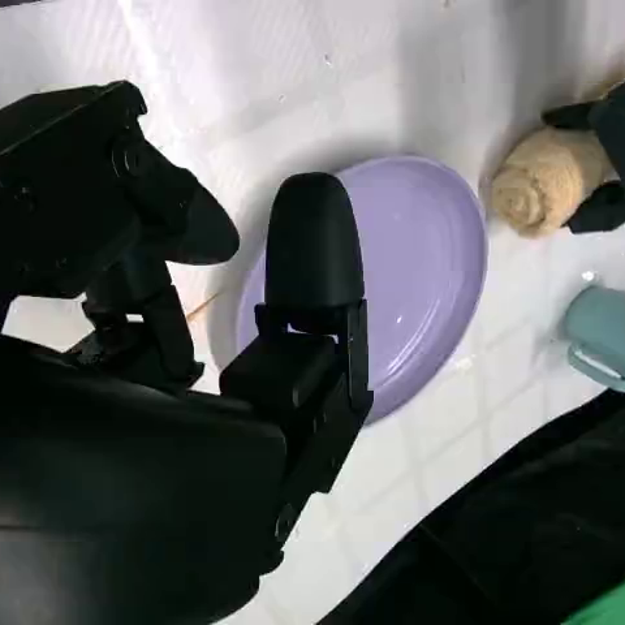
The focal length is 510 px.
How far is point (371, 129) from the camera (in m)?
0.28
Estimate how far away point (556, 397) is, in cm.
47.8
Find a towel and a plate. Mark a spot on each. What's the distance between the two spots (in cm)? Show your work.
Towel: at (535, 181), depth ≈ 31.3 cm
Plate: at (421, 272), depth ≈ 34.3 cm
Difference in the image plane ≈ 8.3 cm
Depth difference = 34.3 - 31.3 = 3.0 cm
Total distance = √(difference in the image plane² + depth difference²) = √(8.3² + 3.0²) = 8.8 cm
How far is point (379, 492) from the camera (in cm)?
43.1
